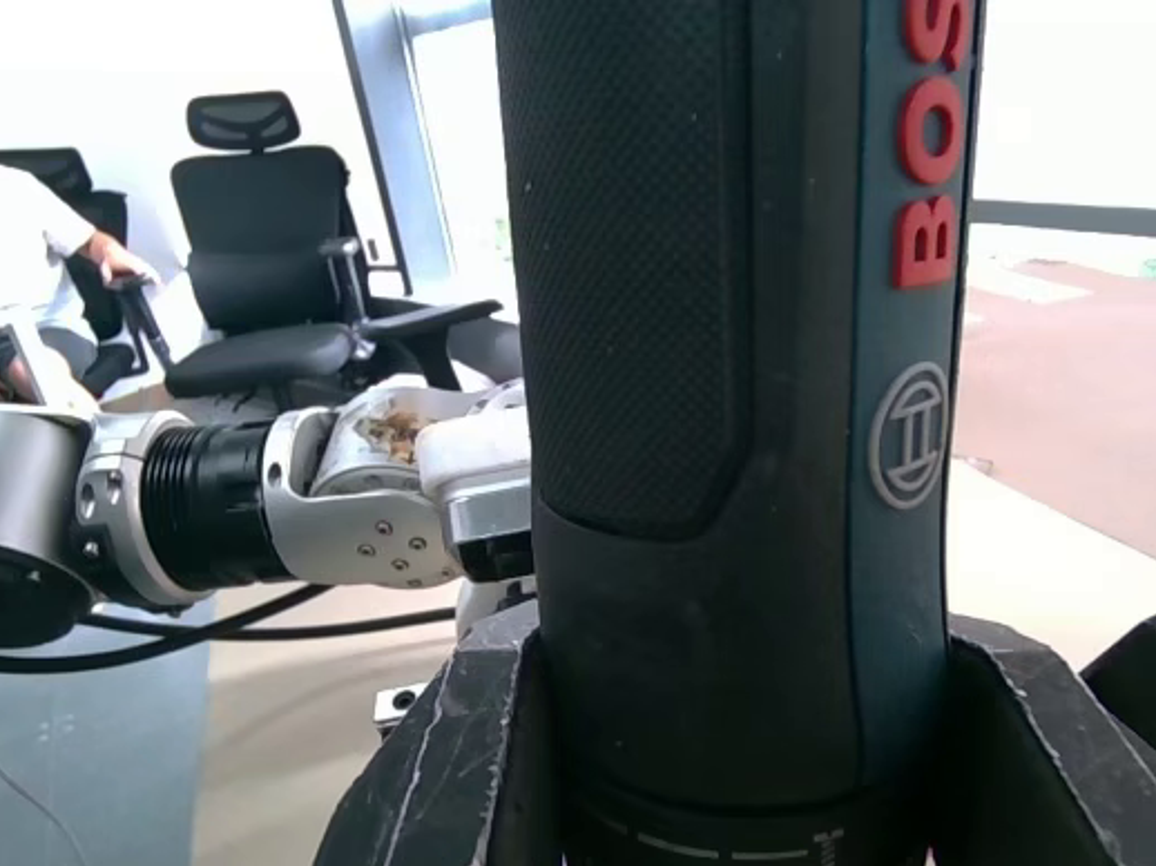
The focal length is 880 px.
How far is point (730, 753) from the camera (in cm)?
7.2
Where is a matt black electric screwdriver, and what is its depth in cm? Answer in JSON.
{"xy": [742, 172], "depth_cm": 5.7}
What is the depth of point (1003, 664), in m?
0.075
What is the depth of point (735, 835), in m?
0.075
